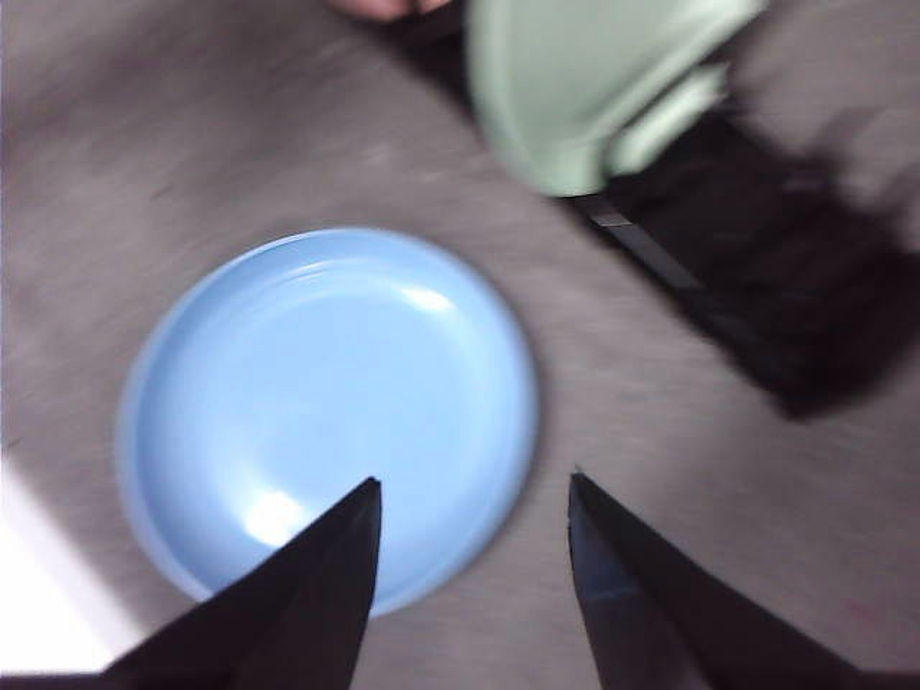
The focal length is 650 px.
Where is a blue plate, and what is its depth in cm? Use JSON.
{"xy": [342, 355], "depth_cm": 35.5}
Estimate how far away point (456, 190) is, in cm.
39.1
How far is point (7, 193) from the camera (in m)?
0.387
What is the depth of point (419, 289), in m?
0.360
